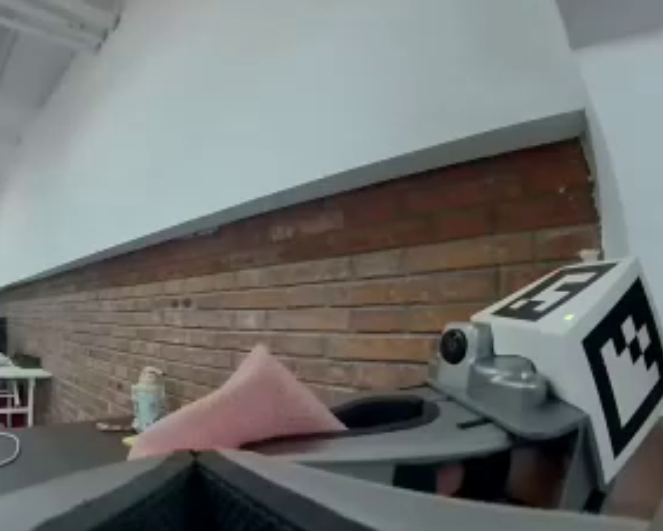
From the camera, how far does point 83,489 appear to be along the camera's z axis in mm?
62

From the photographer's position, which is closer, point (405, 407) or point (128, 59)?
point (405, 407)

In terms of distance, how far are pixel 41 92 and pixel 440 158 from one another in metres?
3.476

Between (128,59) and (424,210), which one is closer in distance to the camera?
(424,210)

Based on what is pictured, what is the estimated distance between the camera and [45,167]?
6.564 feet

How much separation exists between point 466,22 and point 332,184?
44.2cm

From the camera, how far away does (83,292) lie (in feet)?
5.410

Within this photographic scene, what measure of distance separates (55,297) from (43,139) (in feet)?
4.645

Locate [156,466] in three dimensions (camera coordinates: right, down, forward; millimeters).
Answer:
(-45, 58, 83)

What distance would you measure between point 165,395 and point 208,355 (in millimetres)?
288

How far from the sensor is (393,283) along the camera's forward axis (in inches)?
32.14

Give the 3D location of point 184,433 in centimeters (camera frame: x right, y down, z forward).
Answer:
(-5.4, 6.8, 12.4)

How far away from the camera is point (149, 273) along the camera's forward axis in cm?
129.8

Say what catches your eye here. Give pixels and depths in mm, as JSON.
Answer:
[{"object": "cloth", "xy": [231, 405], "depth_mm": 127}]

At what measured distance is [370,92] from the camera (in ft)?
2.525

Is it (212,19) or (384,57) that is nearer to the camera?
(384,57)

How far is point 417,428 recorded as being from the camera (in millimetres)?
148

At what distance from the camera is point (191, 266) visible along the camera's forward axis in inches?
45.77
